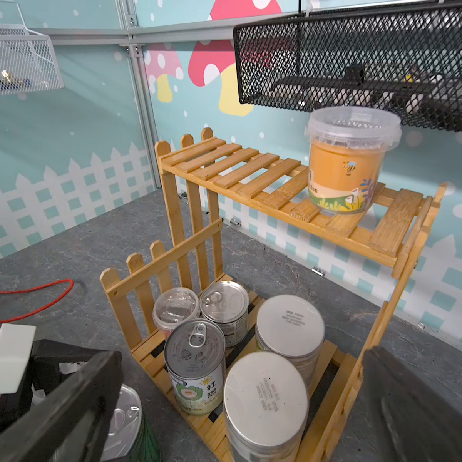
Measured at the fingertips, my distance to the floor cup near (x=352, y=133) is 15.7cm.
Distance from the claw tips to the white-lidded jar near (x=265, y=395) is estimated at 19.7cm.
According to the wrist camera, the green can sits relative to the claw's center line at 18.0cm down.
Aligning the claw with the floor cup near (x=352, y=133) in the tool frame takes 7.6cm right and 6.0cm up.
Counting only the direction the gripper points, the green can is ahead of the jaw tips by 6.5cm.
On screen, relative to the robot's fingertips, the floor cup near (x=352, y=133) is higher.
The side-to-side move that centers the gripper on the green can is 10.0cm left.
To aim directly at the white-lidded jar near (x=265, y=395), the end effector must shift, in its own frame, down.
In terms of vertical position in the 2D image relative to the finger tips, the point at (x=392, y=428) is further down.
